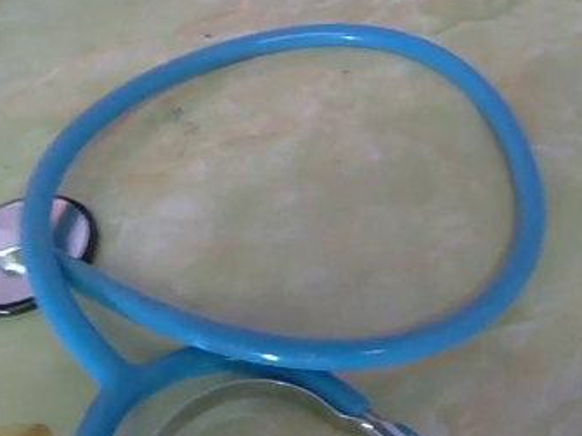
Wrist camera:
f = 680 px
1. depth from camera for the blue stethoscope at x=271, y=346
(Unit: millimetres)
That's 172 millimetres.
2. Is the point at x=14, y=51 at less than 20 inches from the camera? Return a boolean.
true
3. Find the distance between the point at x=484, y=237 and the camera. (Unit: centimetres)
Roughly 20.3 centimetres from the viewpoint.
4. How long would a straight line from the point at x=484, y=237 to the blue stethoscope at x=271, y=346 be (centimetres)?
It's about 7.6 centimetres.
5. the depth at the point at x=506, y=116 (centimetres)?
Roughly 22.7 centimetres.
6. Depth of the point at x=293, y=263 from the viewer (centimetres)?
I'd estimate 20.8 centimetres.
